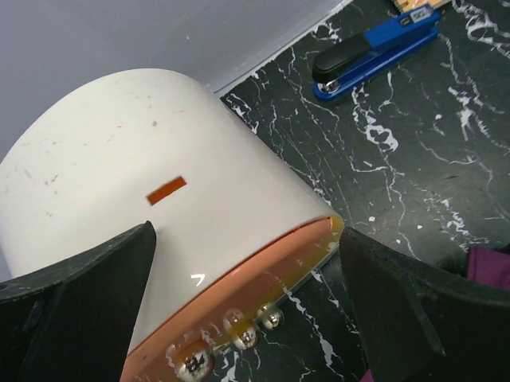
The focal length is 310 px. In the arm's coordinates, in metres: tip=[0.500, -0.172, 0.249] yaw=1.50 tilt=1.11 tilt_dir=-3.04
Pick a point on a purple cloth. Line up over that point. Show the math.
Purple cloth: at (488, 266)
Spot straight below the gripper: (247, 233)
Offset right in the image ≈ 0.144 m
Offset up in the image ≈ -0.019 m
Image right, in the arm's axes = (cos(yaw), sin(yaw)) = (cos(1.50), sin(1.50)) = (0.071, 0.997)
Image up, in the arm's axes = (-sin(yaw), cos(yaw)) = (-0.997, 0.071)
Move = offset right × image right + offset up × image up = 0.144 × (0.071, 0.997) + (-0.019) × (-0.997, 0.071) = (0.029, 0.142) m
New position = tip + move = (0.500, -0.172) + (0.029, 0.142) = (0.529, -0.030) m
Length of the move = √(0.029² + 0.142²) = 0.145 m
Lined up before the move (within 0.02 m)? 0.145 ≥ 0.02, so no
